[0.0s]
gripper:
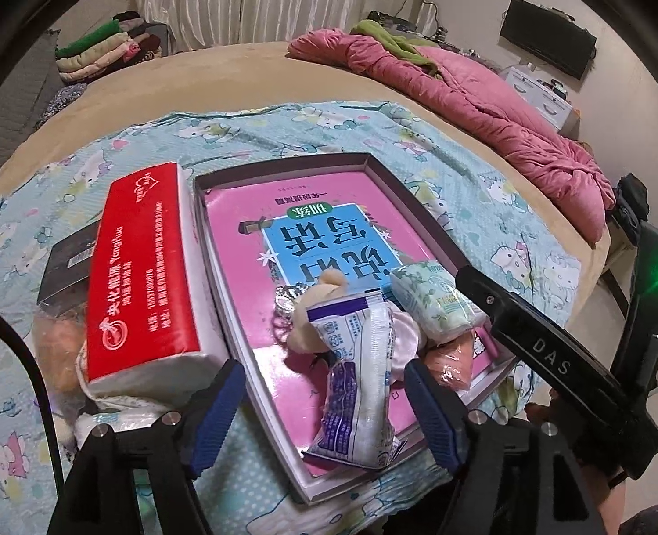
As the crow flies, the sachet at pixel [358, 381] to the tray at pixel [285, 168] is 25.6 cm.
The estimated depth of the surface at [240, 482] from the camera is 13.0 cm.
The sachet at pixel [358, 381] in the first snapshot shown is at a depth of 13.4 cm.
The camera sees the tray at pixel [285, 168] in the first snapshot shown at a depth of 30.5 cm.
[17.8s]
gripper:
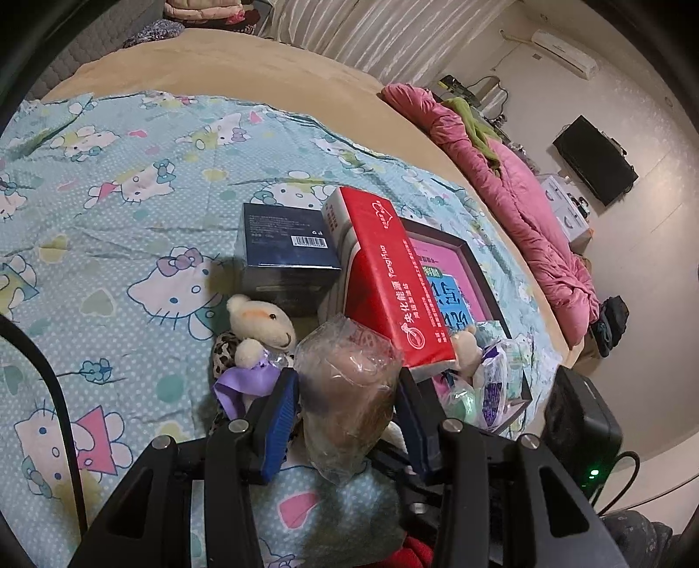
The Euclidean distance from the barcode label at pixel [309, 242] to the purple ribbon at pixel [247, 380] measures 11.7 cm.
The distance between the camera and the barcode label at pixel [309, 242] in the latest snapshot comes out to 21.0 cm.
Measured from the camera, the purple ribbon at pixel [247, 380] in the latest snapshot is 15.1 cm away.
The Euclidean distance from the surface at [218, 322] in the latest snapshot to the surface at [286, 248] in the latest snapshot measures 8.4 cm.
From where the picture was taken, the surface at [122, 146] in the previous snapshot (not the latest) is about 34.8 cm away.
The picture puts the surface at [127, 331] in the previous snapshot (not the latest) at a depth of 10.2 cm.
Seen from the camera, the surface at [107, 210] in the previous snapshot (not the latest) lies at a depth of 15.1 cm.
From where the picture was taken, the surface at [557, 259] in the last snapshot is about 74.0 cm away.
